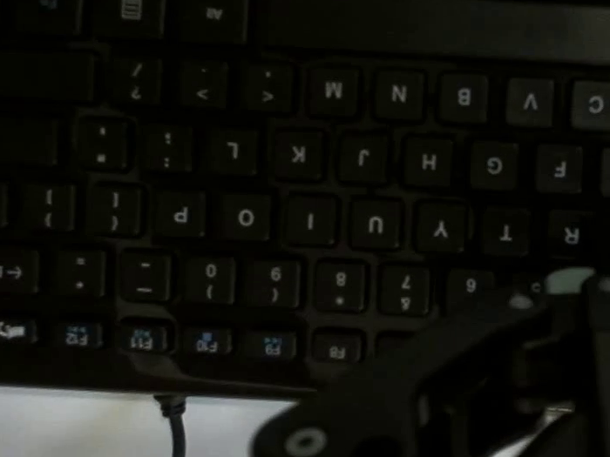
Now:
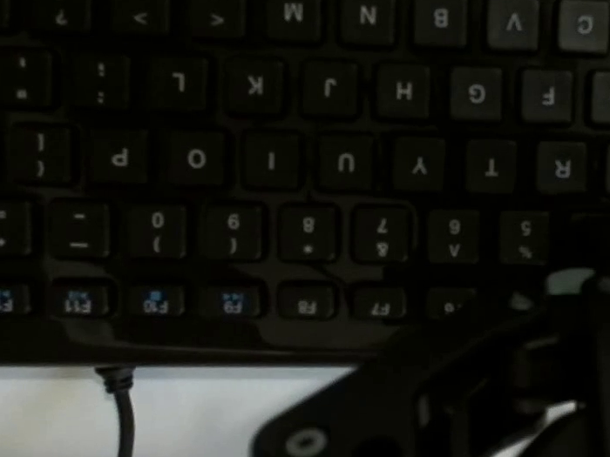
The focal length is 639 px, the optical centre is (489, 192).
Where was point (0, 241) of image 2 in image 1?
[79, 284]
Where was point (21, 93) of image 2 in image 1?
[101, 157]
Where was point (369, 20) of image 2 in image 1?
[400, 98]
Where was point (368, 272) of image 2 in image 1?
[393, 322]
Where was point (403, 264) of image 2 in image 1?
[424, 317]
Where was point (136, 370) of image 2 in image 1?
[188, 399]
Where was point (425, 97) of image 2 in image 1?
[448, 167]
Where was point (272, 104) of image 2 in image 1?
[313, 171]
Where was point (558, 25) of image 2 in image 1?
[571, 105]
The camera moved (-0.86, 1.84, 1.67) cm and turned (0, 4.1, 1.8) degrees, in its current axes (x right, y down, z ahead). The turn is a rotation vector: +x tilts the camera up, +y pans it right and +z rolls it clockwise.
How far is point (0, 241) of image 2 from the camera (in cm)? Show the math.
Same point in image 1: (79, 284)
Lens distortion: small
Corrected for the turn = (79, 284) rotated by (0, -4.1, -1.8) degrees = (15, 303)
Parallax in y = 303 − 241 = 62 px
Pixels from centre = 303 − 192 = 111 px
Depth = (focal length × move down − pixels from centre × move ahead) ÷ parallax = (639 × 1.84 − 111 × 1.67) ÷ 62 = (1175.76 − 185.37) ÷ 62 = 990.39 ÷ 62 = 16.0 cm
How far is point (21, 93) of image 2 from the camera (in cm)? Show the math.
Same point in image 1: (101, 157)
Lens distortion: small
Corrected for the turn = (101, 157) rotated by (0, -4.1, -1.8) degrees = (34, 169)
Parallax in y = 169 − 93 = 76 px
Pixels from centre = 169 − 192 = -23 px
Depth = (focal length × move down − pixels from centre × move ahead) ÷ parallax = (639 × 1.84 − (-23) × 1.67) ÷ 76 = (1175.76 − (-38.41)) ÷ 76 = 1214.17 ÷ 76 = 16.0 cm
